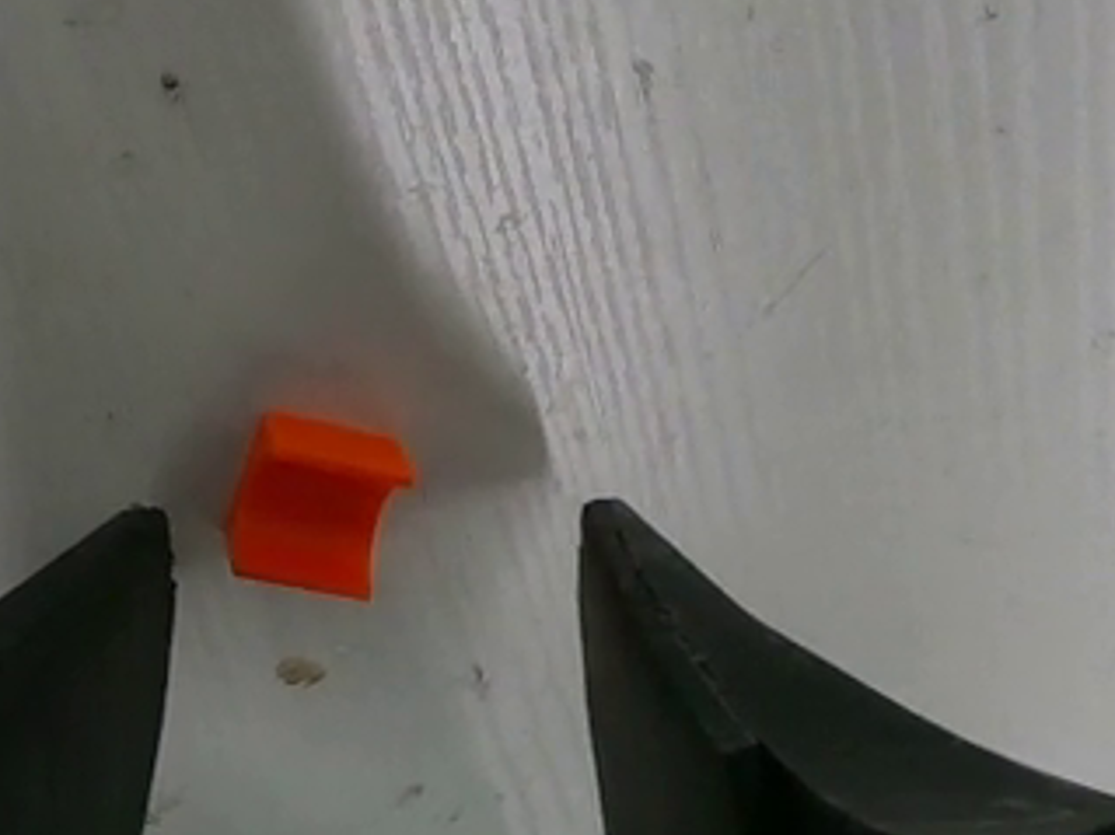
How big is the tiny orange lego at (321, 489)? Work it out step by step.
Actual size ≈ 1.9 cm
Edges: (293, 589), (341, 421)
Size in pixels = √((341 - 293)² + (589 - 421)²) = 175 px
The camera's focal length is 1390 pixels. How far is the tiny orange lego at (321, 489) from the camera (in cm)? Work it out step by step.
Distance = focal length · actual size / size in pixels = 1390 · 1.9 / 175 = 15.1 cm
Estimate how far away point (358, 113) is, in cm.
13.8
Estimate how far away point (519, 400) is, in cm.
15.5
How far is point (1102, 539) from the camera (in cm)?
18.4
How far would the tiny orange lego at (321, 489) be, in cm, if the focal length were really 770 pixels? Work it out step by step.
Distance = focal length · actual size / size in pixels = 770 · 1.9 / 175 = 8.4 cm
